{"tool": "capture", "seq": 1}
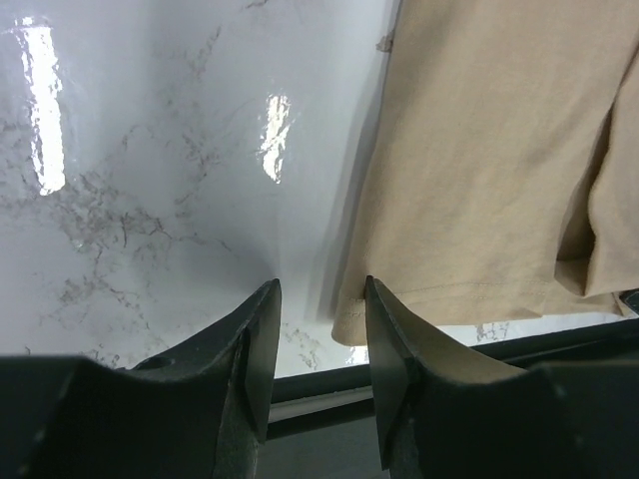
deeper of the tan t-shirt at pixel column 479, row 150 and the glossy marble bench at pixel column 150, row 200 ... The tan t-shirt
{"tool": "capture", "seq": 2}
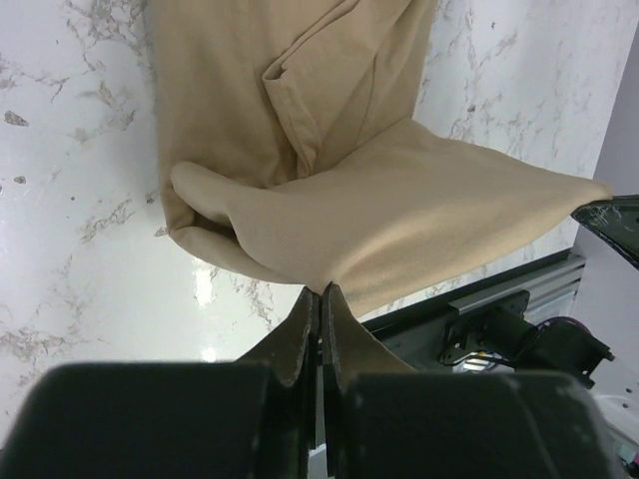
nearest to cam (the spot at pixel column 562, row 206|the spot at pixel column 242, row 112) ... The spot at pixel column 562, row 206
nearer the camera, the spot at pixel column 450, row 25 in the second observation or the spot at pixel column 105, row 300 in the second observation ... The spot at pixel column 105, row 300 in the second observation
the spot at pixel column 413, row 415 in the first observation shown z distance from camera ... 0.07 m
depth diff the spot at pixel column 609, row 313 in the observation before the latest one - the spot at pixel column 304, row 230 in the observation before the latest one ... 0.12 m
